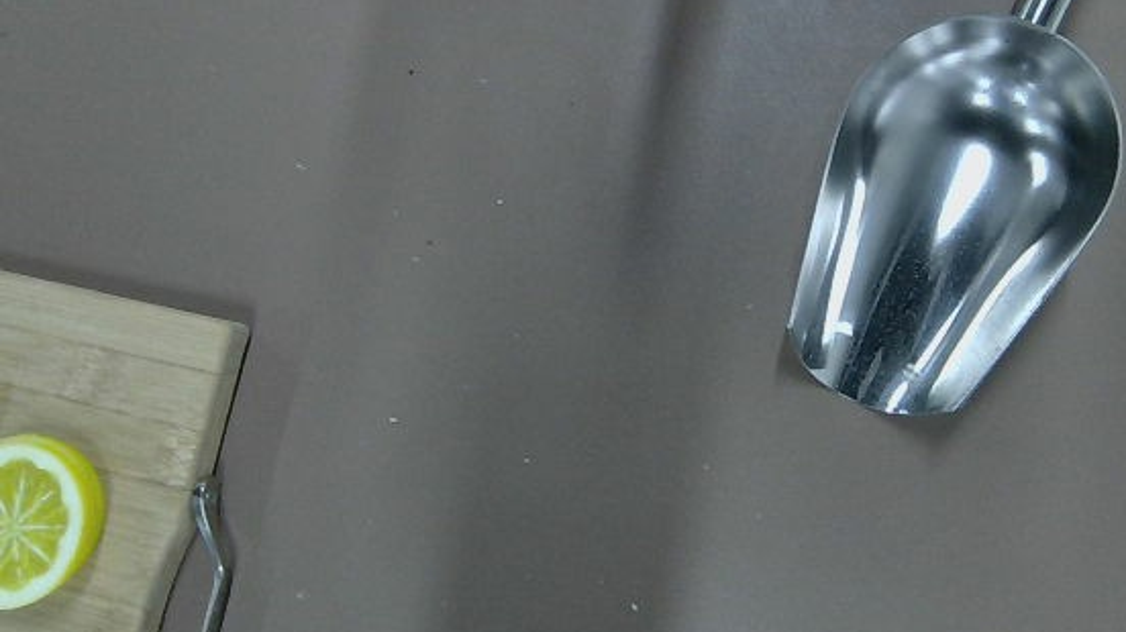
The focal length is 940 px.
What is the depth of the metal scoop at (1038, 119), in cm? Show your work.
Actual span ≈ 8.5 cm
Endpoints: (914, 37), (1116, 171)
Apparent span = √((1116 - 914)² + (171 - 37)²) = 242 px
Depth = focal length × actual span / apparent span = 940 × 8.5 / 242 = 33.0 cm
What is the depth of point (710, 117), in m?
0.386
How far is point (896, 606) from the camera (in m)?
0.353
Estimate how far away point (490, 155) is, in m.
0.389
